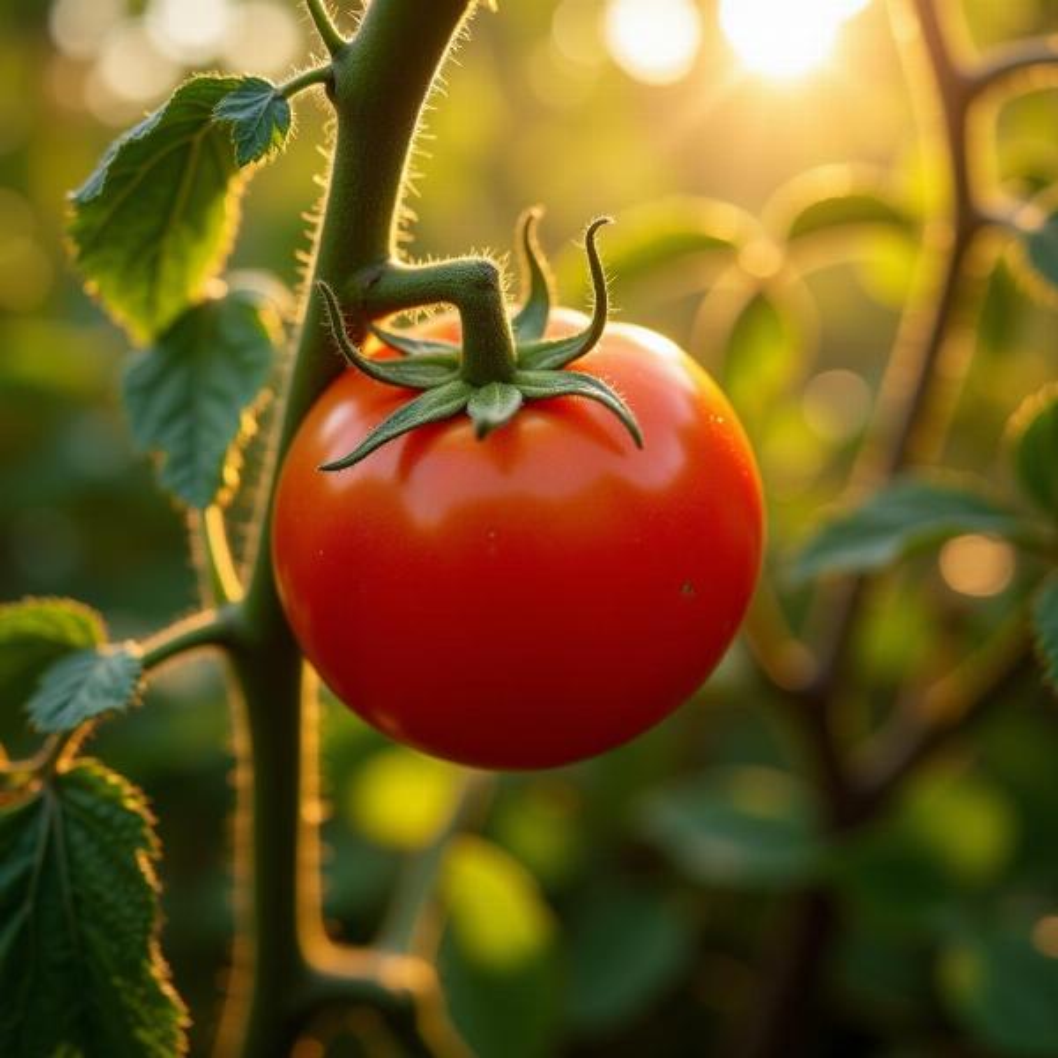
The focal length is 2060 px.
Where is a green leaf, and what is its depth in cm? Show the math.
Pixel: (159, 212)
Edges: (120, 321), (205, 78)
Apparent size = √((205 − 120)² + (321 − 78)²) = 257 px
Physical size ≈ 4.1 cm
Distance = focal length × physical size ÷ apparent size = 2060 × 4.1 ÷ 257 = 32.9 cm
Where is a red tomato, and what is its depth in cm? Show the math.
Pixel: (524, 558)
Edges: (288, 610), (760, 505)
Apparent size = √((760 − 288)² + (610 − 505)²) = 484 px
Physical size ≈ 6.8 cm
Distance = focal length × physical size ÷ apparent size = 2060 × 6.8 ÷ 484 = 28.9 cm
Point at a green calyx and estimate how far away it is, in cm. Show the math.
Pixel: (487, 358)
Edges: (321, 468), (603, 323)
Apparent size = √((603 − 321)² + (468 − 323)²) = 317 px
Physical size ≈ 4.6 cm
Distance = focal length × physical size ÷ apparent size = 2060 × 4.6 ÷ 317 = 29.9 cm
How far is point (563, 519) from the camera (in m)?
0.284
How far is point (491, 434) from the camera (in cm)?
29.0
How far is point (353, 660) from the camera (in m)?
0.294
